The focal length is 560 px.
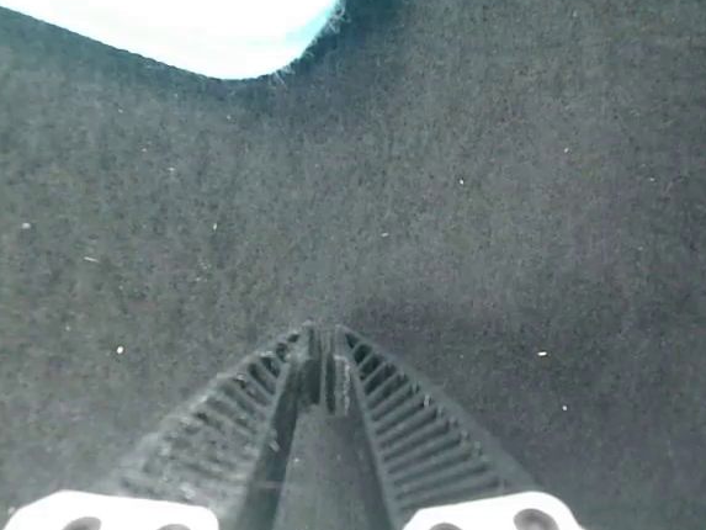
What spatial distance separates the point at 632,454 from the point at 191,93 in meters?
0.142

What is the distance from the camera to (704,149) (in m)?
0.141

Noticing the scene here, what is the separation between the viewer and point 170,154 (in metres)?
0.141

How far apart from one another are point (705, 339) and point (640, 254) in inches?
1.04

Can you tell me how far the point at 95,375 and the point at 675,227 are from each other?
14.9 centimetres

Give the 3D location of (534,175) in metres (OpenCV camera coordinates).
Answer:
(0.046, -0.023, 0.141)

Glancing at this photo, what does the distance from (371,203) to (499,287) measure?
3.8cm

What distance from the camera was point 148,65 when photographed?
143 millimetres

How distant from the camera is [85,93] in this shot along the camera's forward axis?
14.2 centimetres

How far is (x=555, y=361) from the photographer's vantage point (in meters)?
0.139

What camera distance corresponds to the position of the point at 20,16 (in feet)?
0.472

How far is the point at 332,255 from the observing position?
0.140m

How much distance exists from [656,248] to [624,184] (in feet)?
0.059

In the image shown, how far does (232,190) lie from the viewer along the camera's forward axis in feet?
0.462

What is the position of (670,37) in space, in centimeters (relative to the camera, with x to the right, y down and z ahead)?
(8.2, -5.8, 14.2)

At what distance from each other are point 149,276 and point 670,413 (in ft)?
0.438

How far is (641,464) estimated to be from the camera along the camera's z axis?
0.452ft

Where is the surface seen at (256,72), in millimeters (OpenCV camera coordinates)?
(-24, -48, 140)
